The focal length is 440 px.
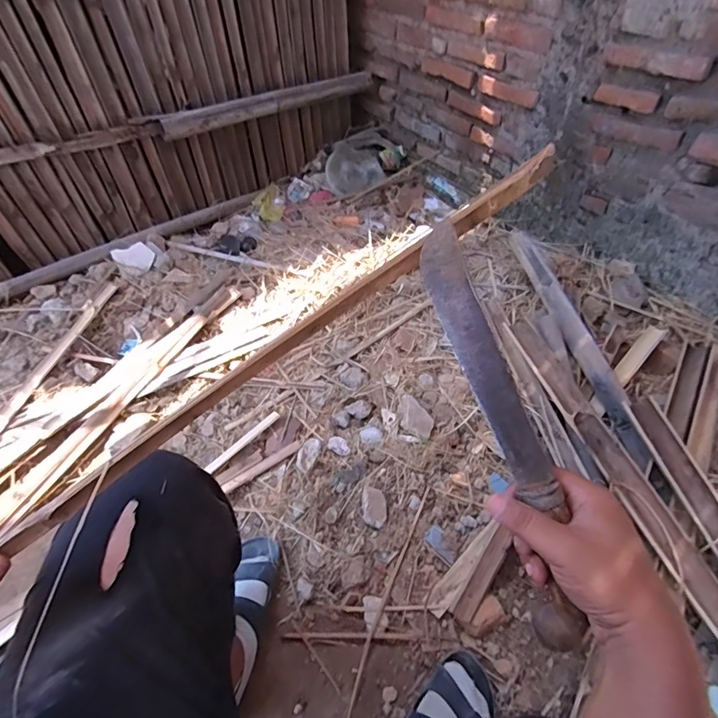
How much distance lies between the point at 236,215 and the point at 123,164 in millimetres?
376

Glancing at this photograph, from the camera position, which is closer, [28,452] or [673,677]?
[673,677]

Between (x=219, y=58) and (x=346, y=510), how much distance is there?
4.607 ft

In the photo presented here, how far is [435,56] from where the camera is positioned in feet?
4.889

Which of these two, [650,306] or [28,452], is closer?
[28,452]

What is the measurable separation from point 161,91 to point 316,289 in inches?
29.82

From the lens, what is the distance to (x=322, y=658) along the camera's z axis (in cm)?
73.5

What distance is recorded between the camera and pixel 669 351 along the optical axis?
1.042 metres

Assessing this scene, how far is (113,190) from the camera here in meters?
1.352

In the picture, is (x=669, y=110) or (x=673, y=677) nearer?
(x=673, y=677)

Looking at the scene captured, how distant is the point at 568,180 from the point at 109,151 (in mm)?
1335

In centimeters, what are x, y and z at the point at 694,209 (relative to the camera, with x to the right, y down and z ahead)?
(85.8, -38.3, 113.7)

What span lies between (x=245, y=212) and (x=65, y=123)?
56.0 cm

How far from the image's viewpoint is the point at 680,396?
2.992 ft

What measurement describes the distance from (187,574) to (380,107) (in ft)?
6.112

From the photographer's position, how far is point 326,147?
5.729 feet

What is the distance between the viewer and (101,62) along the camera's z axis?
3.933 feet

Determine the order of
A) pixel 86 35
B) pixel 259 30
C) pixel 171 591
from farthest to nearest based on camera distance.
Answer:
1. pixel 259 30
2. pixel 86 35
3. pixel 171 591

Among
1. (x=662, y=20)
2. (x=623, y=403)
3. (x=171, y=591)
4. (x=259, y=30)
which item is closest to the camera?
(x=171, y=591)

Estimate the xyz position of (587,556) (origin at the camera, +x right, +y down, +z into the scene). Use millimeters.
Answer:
(148, 128, 288)

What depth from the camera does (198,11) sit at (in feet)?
4.266

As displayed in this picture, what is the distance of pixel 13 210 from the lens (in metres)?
1.215

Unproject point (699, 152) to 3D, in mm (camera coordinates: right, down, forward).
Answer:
(825, -500, 1079)
